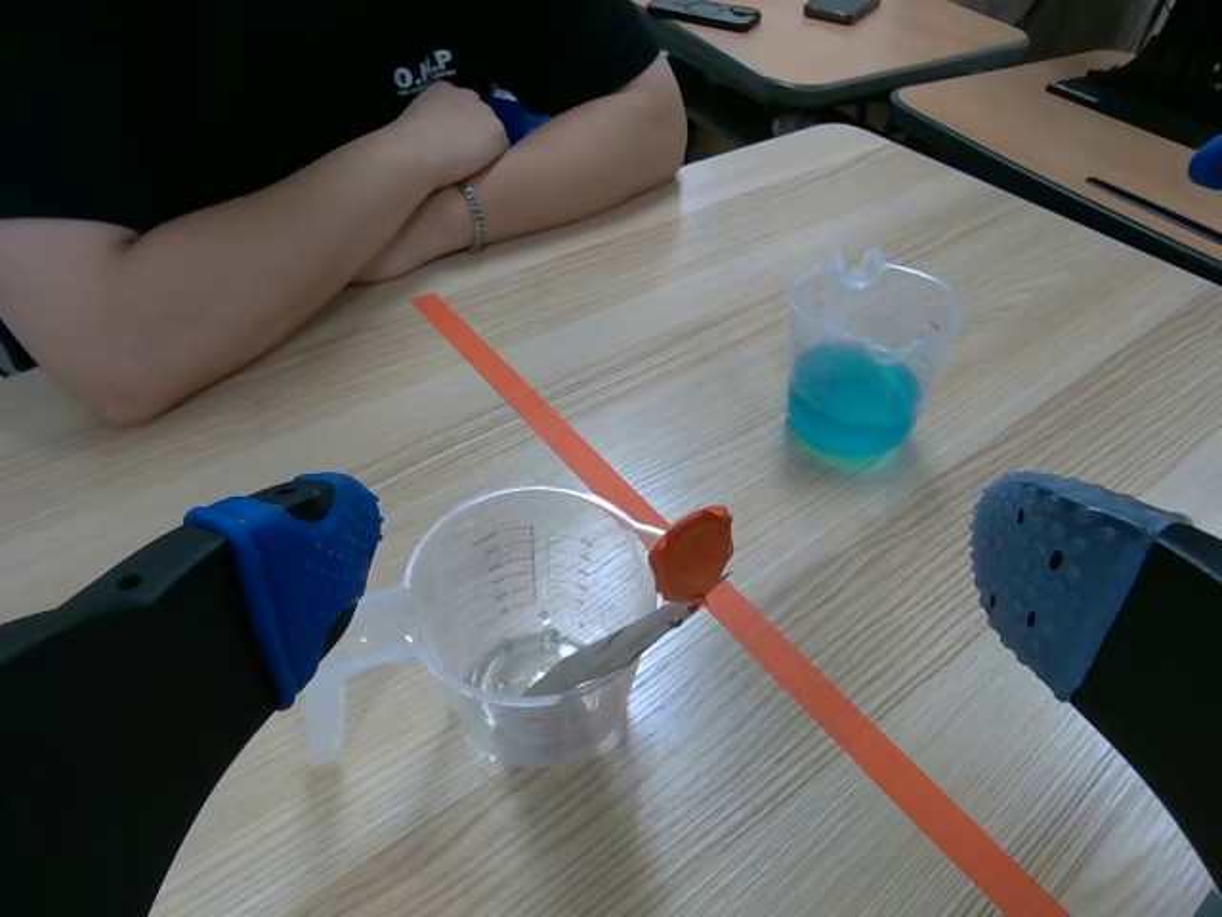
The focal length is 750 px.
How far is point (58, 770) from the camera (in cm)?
6.4
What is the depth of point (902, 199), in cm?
68.7
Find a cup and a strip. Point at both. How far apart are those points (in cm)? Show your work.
Cup: at (527, 574), depth ≈ 32.4 cm
Strip: at (965, 841), depth ≈ 29.7 cm
Difference in the image plane ≈ 20.6 cm
Depth difference = 32.4 - 29.7 = 2.7 cm
Total distance = sqrt(difference in the image plane^2 + depth difference^2) = sqrt(20.6^2 + 2.7^2) = 20.8 cm
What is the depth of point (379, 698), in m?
0.330
